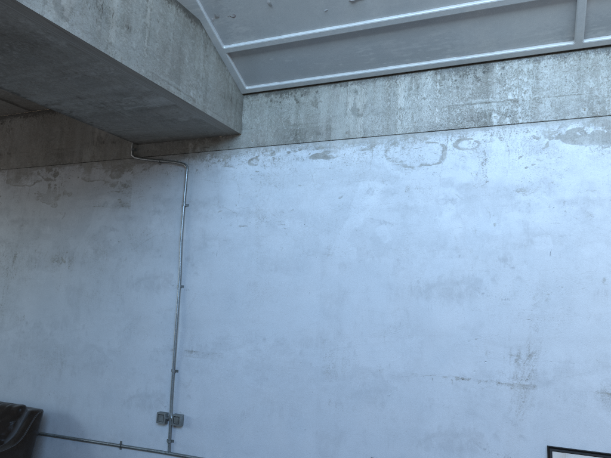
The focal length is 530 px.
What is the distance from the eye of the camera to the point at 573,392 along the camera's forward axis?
3278 millimetres

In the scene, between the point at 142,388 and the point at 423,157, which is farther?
the point at 142,388

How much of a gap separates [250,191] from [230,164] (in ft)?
1.02

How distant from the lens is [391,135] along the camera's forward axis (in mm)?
3957

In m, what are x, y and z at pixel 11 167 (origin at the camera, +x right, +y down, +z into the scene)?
(-3.05, -0.64, 5.49)

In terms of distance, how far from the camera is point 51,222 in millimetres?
5173

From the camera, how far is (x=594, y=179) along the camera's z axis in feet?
11.1

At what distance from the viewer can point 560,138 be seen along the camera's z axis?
138 inches

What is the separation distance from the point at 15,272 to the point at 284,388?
310cm

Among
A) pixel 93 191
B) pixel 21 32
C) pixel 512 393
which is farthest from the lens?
pixel 93 191

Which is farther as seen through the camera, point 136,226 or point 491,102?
point 136,226

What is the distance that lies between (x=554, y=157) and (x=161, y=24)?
8.98ft

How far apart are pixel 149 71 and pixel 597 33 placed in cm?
289

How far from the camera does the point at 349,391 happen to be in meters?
3.82

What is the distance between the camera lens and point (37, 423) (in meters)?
4.64

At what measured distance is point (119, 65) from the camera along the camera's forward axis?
3.19 metres

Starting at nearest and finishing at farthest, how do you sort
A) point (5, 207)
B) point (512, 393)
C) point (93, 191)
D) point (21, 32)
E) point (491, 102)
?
point (21, 32) < point (512, 393) < point (491, 102) < point (93, 191) < point (5, 207)

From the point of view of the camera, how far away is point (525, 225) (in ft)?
11.5

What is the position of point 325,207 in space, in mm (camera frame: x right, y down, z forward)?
(154, -163, 4080)

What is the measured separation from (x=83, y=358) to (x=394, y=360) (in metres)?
2.86

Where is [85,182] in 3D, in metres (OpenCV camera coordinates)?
(-2.11, -0.44, 5.07)

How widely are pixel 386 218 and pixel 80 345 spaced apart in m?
3.03

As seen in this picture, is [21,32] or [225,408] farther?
[225,408]
